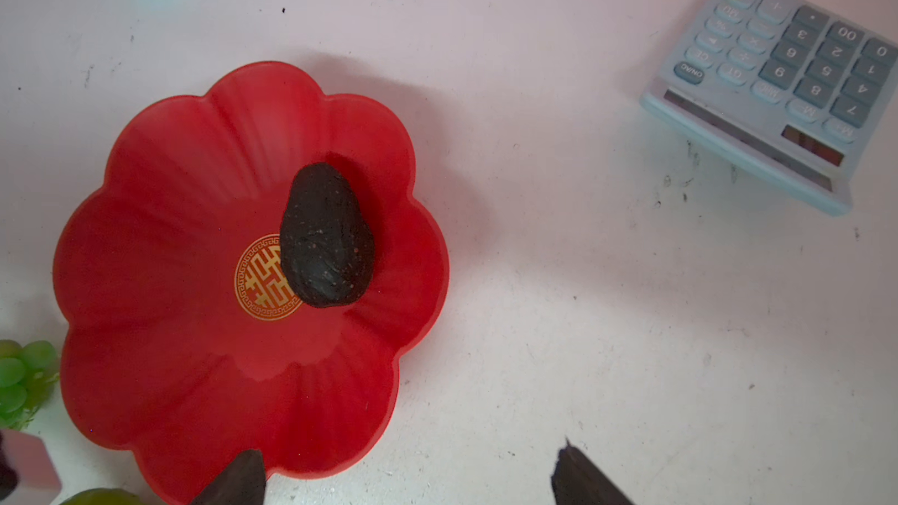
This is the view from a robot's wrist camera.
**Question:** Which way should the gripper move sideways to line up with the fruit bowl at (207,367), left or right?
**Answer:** left

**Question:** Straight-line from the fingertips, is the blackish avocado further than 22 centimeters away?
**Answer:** no

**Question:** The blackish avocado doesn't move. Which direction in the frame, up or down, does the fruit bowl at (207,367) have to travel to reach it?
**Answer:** up

